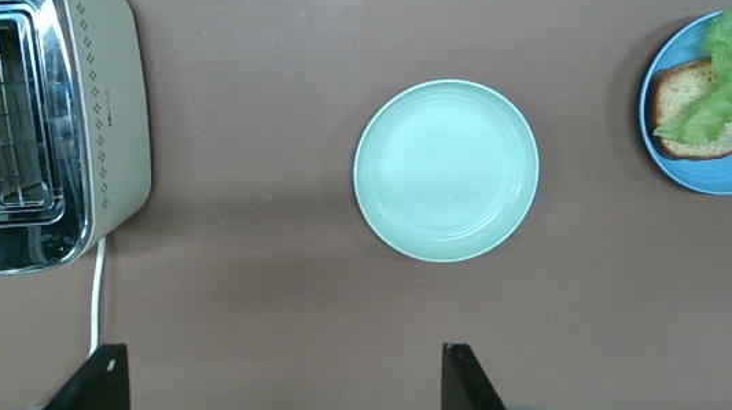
<question>If you covered the left half of this photo with your hand, would most of the toaster at (39, 41) still be visible?</question>
<answer>no</answer>
<question>In a horizontally mirrored copy of this shot, the green lettuce leaf at (729, 103) sits on which side of the toaster at (39, 41), right or left?</question>
<answer>left</answer>
<question>If this photo were cropped to just its left half, would most of the green lettuce leaf at (729, 103) survive the crop?</question>
<answer>no</answer>
<question>Viewed upside down, would the green lettuce leaf at (729, 103) look higher in the photo than the toaster at (39, 41)?</question>
<answer>yes</answer>
<question>Were the photo printed and hung upside down on a wall, which of the toaster at (39, 41) or the green lettuce leaf at (729, 103) would be seen nearer the floor?</question>
<answer>the toaster</answer>
